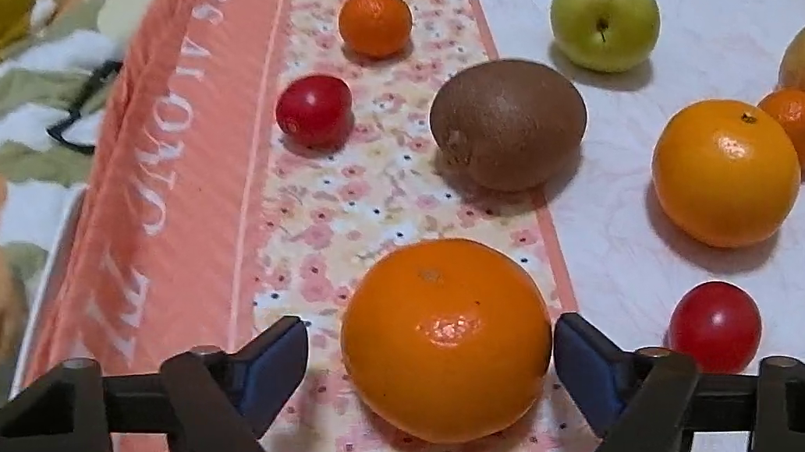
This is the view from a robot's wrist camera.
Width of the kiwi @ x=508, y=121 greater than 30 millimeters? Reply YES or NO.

YES

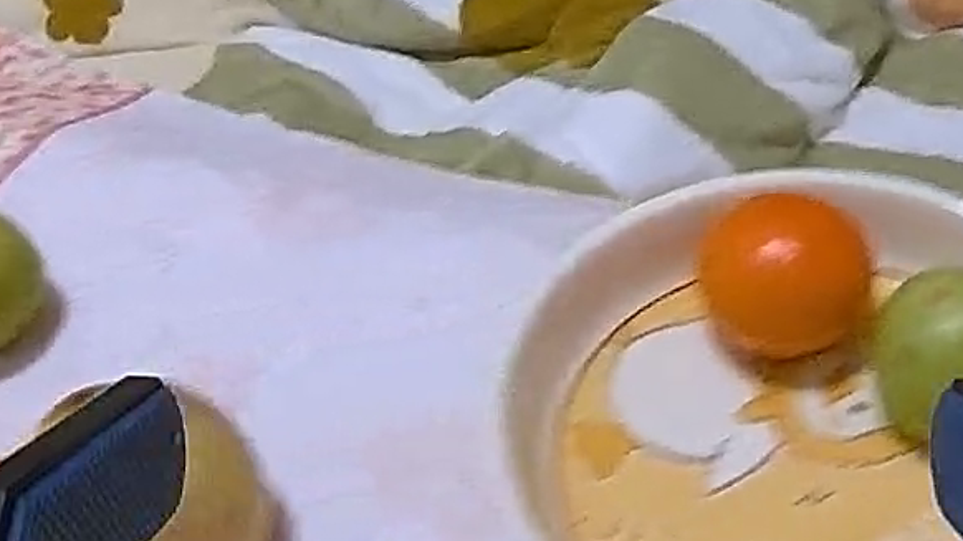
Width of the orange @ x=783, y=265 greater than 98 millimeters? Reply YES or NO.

NO

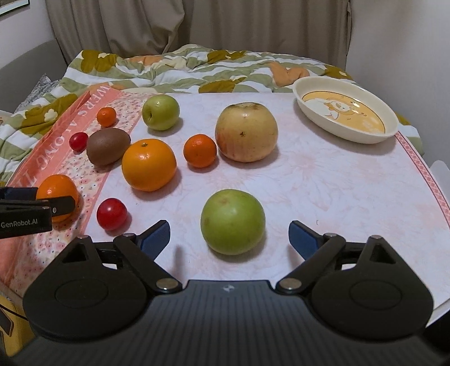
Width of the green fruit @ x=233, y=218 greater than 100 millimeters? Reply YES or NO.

NO

